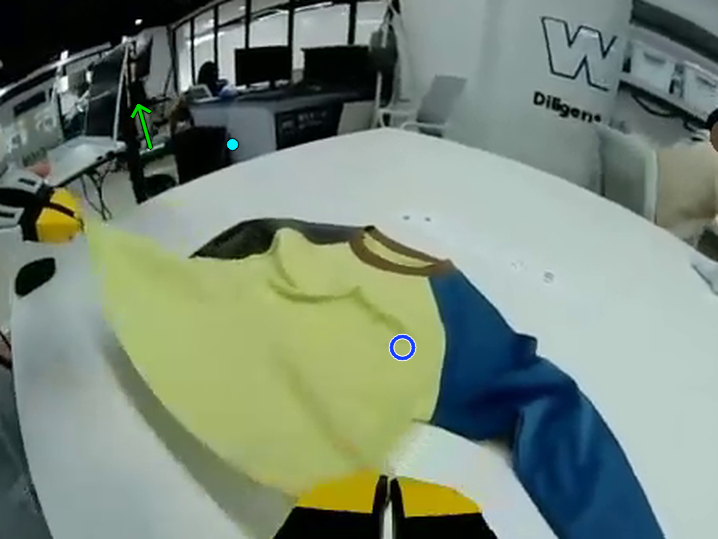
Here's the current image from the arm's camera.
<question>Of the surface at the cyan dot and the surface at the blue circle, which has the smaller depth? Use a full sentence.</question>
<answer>From the camera's viewpoint, the closer of the surface at the cyan dot and the surface at the blue circle is the surface at the blue circle.</answer>
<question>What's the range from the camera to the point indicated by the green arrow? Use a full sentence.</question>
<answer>From where the picture was taken, the point indicated by the green arrow is about 91.2 inches away.</answer>
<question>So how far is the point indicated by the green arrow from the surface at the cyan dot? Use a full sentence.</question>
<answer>Measured in 3D, the distance from the point indicated by the green arrow to the surface at the cyan dot is 45.3 inches.</answer>
